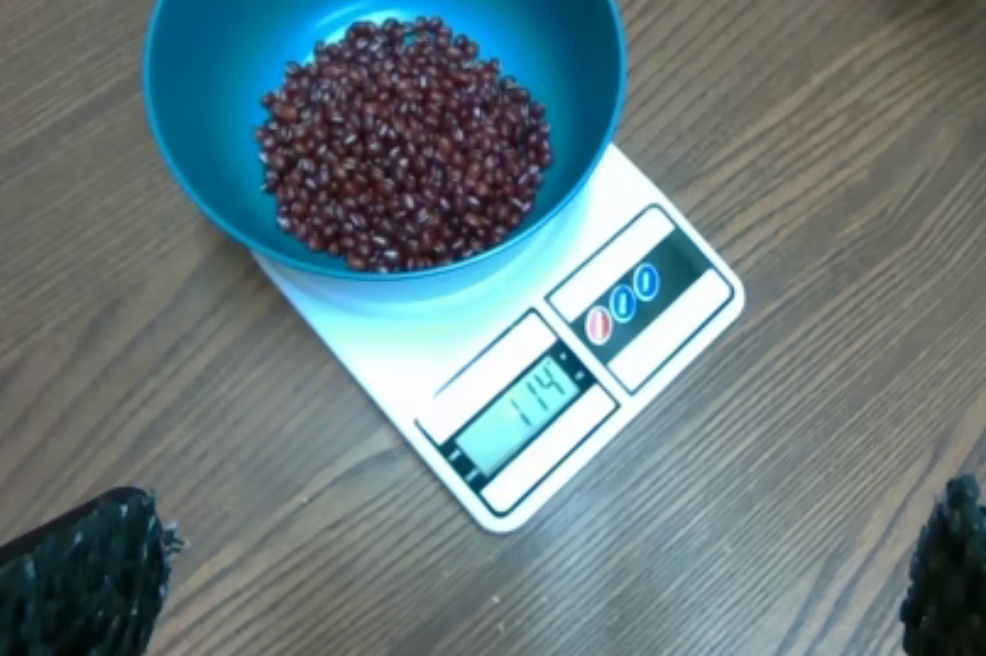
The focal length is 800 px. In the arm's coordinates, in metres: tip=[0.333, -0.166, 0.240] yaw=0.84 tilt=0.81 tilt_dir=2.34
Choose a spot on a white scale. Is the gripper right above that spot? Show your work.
White scale: at (510, 353)
Going straight down, the gripper lands at: (507, 540)
Gap right in the picture ≈ -0.001 m
Gap up in the picture ≈ 0.073 m
Picture right, in the arm's axes = (cos(yaw), sin(yaw)) = (cos(0.84), sin(0.84)) = (0.667, 0.745)
Picture up, in the arm's axes = (-sin(yaw), cos(yaw)) = (-0.745, 0.667)
Move = gap right × picture right + gap up × picture up = -0.001 × (0.667, 0.745) + 0.073 × (-0.745, 0.667) = (-0.055, 0.048) m
New position = tip + move = (0.333, -0.166) + (-0.055, 0.048) = (0.278, -0.118) m
Length of the move = √((-0.055)² + 0.048²) = 0.073 m
Lined up (within 0.02 m)? 0.073 ≥ 0.02, so no
